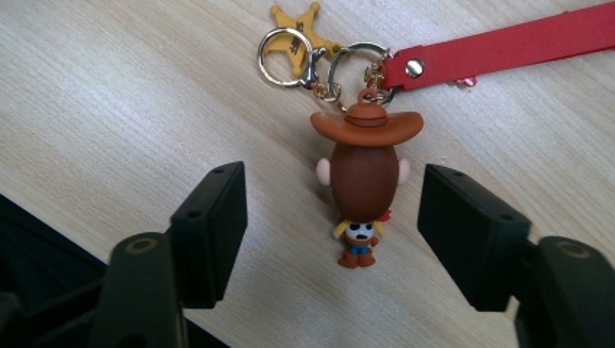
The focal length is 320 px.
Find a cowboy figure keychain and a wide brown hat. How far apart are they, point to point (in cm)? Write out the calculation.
Cowboy figure keychain: pixel (364, 171), depth ≈ 11.6 cm
Wide brown hat: pixel (367, 128), depth ≈ 11.2 cm
Gap in the image plane ≈ 1.5 cm
Depth gap = 11.6 − 11.2 = 0.4 cm
Straight-line distance = √(gap in the image plane² + depth gap²) = √(1.5² + 0.4²) = 1.6 cm
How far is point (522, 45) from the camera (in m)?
0.124
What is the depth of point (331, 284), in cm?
14.6
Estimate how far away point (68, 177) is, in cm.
13.8
